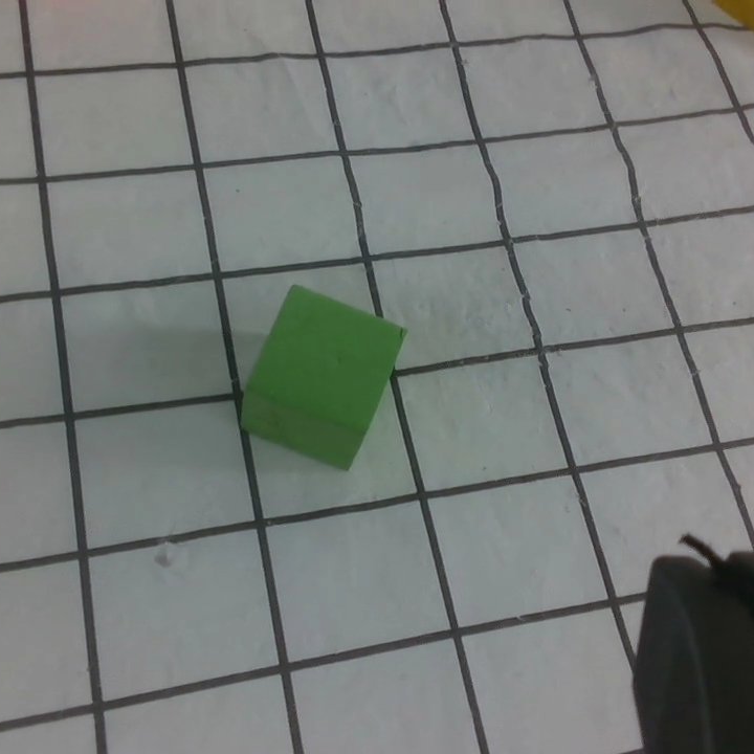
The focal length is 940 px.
depth of the green cube at <324, 378>
Use centimetres. Just the number.
=> 25.1
Would you mind estimating how wide the green cube at <324, 378> is in centimetres? Just the number.
=> 3.5
